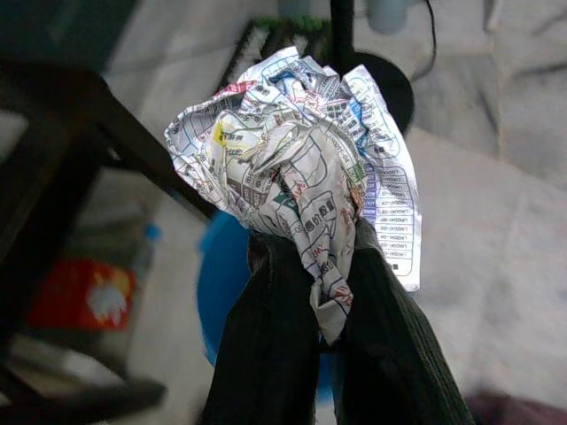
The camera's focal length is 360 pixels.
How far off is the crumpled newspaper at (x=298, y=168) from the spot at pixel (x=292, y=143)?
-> 0.8 cm.
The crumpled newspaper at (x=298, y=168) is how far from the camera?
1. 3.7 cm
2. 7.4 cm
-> 2
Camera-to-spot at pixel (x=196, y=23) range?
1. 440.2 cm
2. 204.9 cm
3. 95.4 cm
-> 3
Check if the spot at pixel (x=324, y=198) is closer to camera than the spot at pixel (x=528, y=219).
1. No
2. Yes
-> 2
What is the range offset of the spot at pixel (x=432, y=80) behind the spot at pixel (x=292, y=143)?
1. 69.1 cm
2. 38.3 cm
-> 1
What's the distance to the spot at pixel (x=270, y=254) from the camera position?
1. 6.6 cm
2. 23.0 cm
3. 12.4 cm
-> 1
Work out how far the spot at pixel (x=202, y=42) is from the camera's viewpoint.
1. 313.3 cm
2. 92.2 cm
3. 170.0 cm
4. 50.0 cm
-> 2
